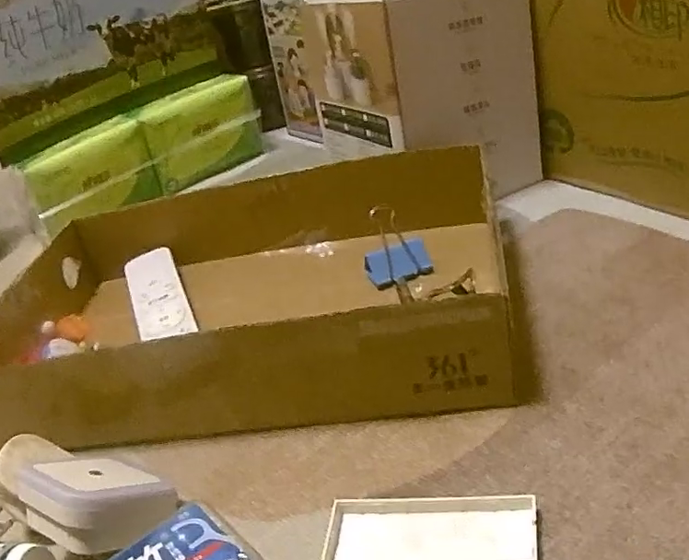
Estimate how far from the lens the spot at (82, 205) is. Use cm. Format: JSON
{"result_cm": 66.7}
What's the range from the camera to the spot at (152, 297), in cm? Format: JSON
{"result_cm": 48.1}
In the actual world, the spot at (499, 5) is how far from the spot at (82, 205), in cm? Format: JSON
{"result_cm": 43.7}
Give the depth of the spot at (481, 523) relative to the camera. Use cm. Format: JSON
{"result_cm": 26.9}
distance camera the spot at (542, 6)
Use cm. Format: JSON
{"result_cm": 49.3}
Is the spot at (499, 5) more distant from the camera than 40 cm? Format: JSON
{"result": true}
